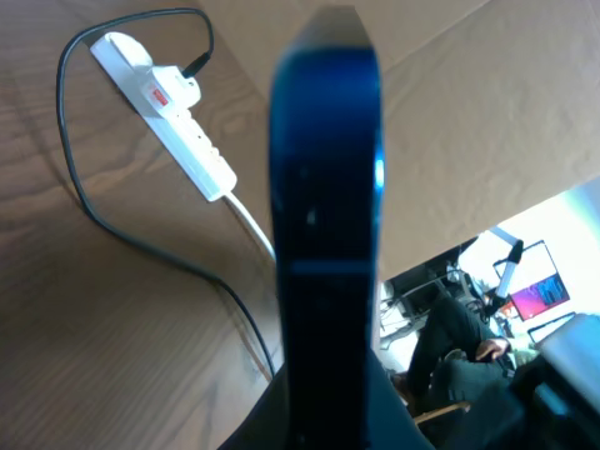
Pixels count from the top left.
Query: Where along the depth axis is the spot at x=83, y=259, counting from the camera?
Result: 31.4 cm
Query: Depth estimate for the spot at x=11, y=26, please.
Result: 37.3 cm
Query: Compared with the spot at x=88, y=25, is the spot at x=408, y=426 farther from the camera?
Result: no
